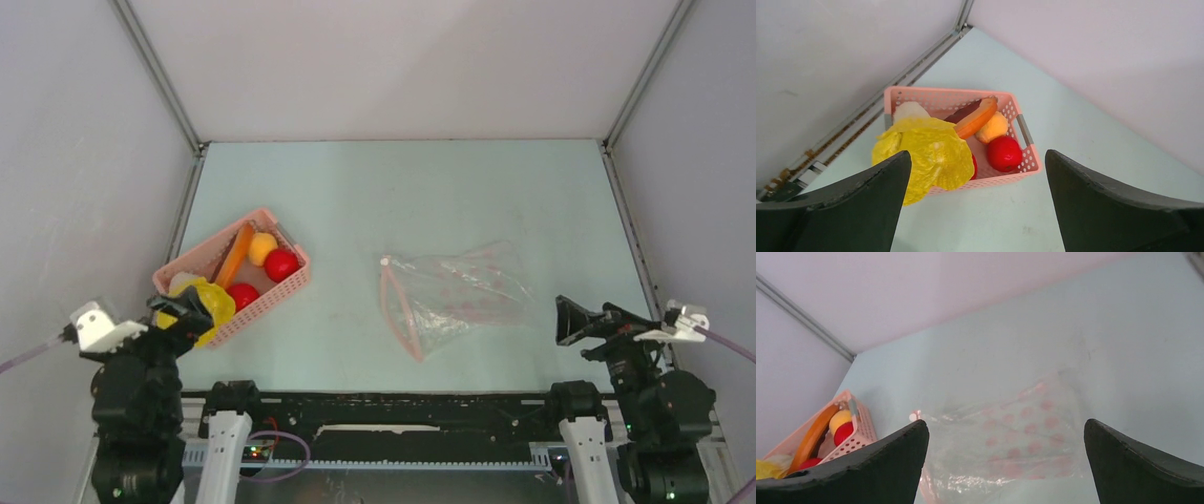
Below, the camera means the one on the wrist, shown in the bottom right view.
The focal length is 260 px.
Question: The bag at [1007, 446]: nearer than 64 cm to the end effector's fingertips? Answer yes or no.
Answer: yes

